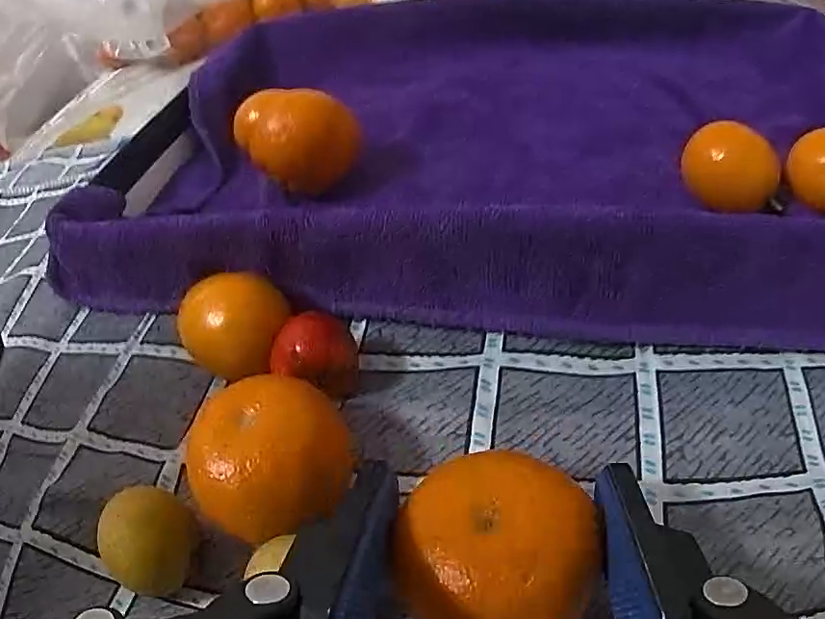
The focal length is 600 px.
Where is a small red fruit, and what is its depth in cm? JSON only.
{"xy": [313, 351], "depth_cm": 14.8}
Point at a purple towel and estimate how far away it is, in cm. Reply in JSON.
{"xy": [534, 212], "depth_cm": 14.6}
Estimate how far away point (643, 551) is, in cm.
8.7
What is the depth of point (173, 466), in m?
0.145
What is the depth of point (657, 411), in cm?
14.6
